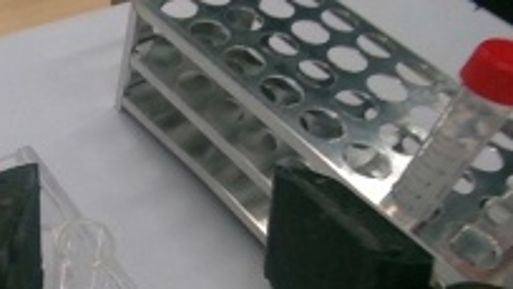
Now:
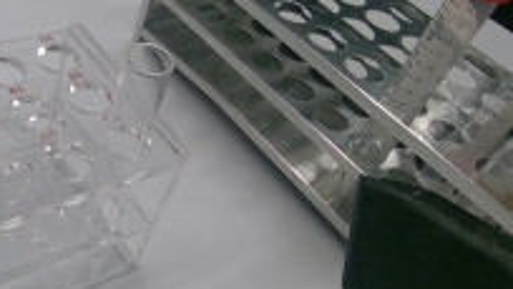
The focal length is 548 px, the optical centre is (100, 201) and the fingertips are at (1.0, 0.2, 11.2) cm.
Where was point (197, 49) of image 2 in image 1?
[181, 119]
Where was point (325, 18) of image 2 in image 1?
[319, 96]
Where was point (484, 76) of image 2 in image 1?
out of view
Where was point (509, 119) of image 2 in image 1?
out of view
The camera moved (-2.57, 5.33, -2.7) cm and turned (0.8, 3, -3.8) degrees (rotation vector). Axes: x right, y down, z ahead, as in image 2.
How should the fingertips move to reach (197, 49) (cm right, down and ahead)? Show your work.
Same point in image 1: (181, 119)
Lens distortion: small
Without the rotation = (181, 119) rotated by (-0.8, -3, 3.8) degrees = (157, 132)
Shift in y = 132 - 49 = 83 px
Pixels from centre = 132 - 201 = -69 px
Depth = (focal length * move down - pixels from centre * move ahead) / shift = (548 * 5.33 - (-69) * (-2.7)) / 83 = (2920.84 - 186.3) / 83 = 2734.54 / 83 = 32.9 cm
Right of the camera = (x - centre x) * depth / focal length = (197 - 100) * 32.9 / 548 = 5.8 cm
Down from the camera = (y - centre y) * depth / focal length = (49 - 201) * 32.9 / 548 = -9.1 cm
From the fingertips = (right, down, depth) - fingertips = (5.8, -9.1, 32.9) - (1.0, 0.2, 11.2) = (4.8, -9.3, 21.7) cm
Between the fingers? no
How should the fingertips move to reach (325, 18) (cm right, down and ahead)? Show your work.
Same point in image 1: (319, 96)
Lens distortion: small
Without the rotation = (319, 96) rotated by (-0.8, -3, 3.8) degrees = (292, 119)
Shift in y = 119 - 18 = 101 px
Pixels from centre = 119 - 201 = -82 px
Depth = (focal length * move down - pixels from centre * move ahead) / shift = (548 * 5.33 - (-82) * (-2.7)) / 101 = (2920.84 - 221.4) / 101 = 2699.44 / 101 = 26.7 cm
Right of the camera ~ 11.1 cm
Down from the camera ~ -9.0 cm
From the fingertips = (right, down, depth) - fingertips = (11.1, -9.0, 26.7) - (1.0, 0.2, 11.2) = (10.1, -9.2, 15.5) cm
Between the fingers? no
